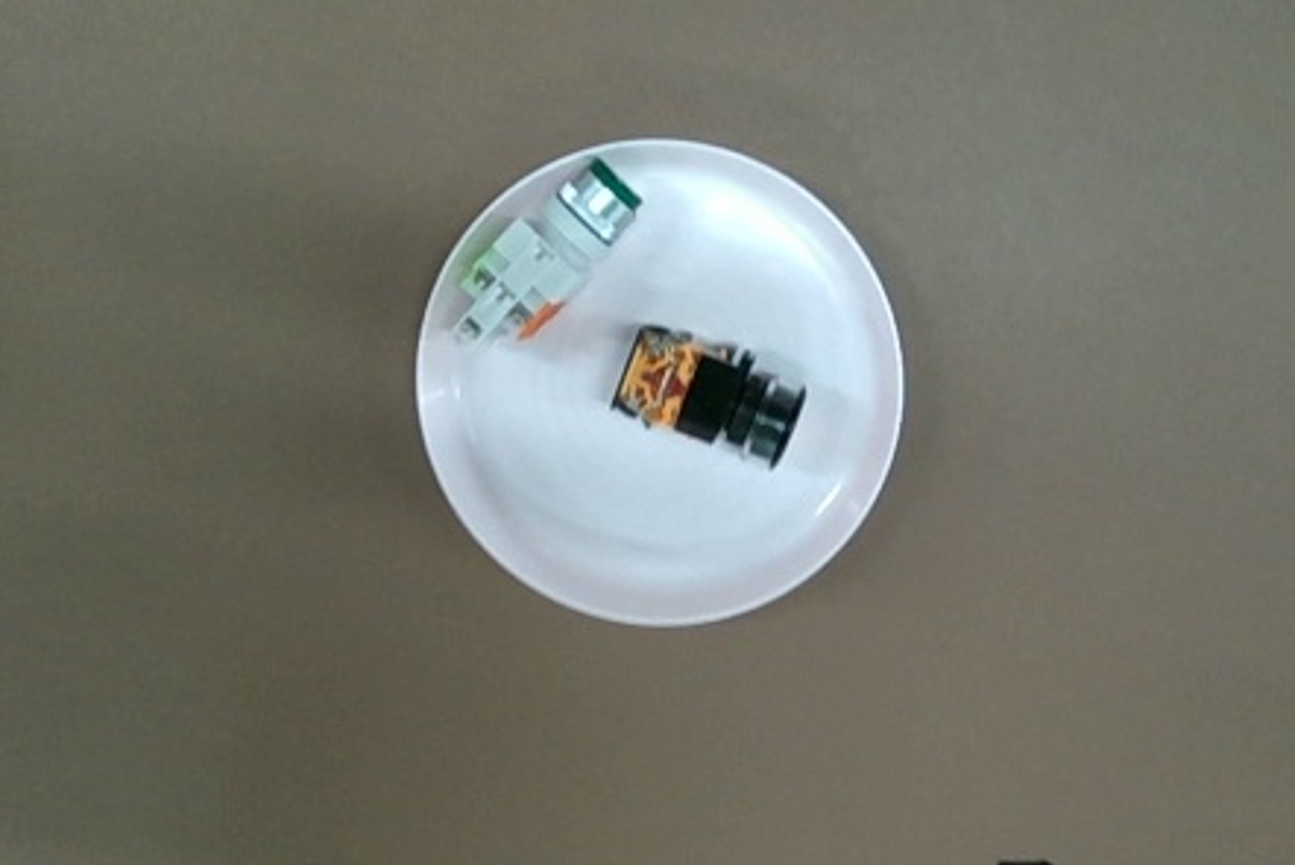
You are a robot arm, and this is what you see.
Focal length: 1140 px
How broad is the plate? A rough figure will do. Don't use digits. eighteen centimetres
